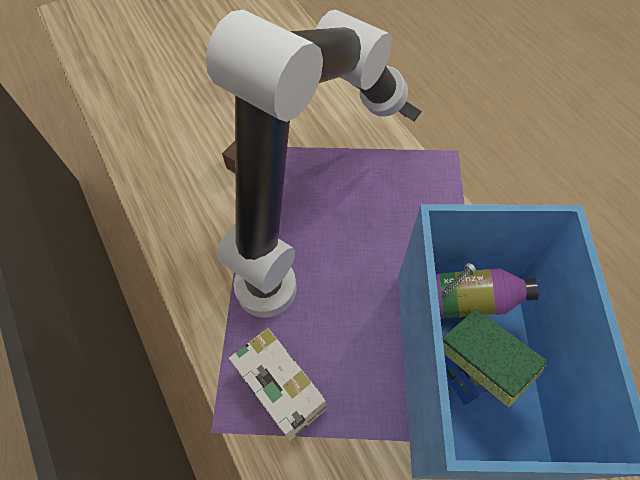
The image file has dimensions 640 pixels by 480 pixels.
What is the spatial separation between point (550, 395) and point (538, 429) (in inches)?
2.21

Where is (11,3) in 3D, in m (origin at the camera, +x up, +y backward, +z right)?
(1.050, -2.105, -1.370)

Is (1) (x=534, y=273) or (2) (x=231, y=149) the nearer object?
(1) (x=534, y=273)

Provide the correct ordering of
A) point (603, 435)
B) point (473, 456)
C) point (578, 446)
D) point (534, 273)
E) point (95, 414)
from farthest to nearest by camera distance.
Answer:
point (95, 414) → point (534, 273) → point (473, 456) → point (578, 446) → point (603, 435)

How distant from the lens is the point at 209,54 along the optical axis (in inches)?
17.04

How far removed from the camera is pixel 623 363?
0.495 m

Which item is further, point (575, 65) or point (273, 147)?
point (575, 65)

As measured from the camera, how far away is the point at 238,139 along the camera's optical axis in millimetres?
495

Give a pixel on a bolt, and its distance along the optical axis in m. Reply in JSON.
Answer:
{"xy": [459, 278], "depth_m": 0.615}

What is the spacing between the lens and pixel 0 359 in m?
1.343

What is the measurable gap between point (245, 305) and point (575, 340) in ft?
1.496

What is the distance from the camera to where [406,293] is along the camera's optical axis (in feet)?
2.300

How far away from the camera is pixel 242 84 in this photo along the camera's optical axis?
0.429 m

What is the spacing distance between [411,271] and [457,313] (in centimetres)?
8.3

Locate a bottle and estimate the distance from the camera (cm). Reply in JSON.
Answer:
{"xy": [484, 293], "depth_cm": 60.7}

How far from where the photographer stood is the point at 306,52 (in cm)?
42.0

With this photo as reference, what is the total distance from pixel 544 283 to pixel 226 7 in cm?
93.6

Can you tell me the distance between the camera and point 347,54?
0.552 metres

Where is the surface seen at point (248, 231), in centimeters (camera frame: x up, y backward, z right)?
(1.1, -59.0, -8.9)
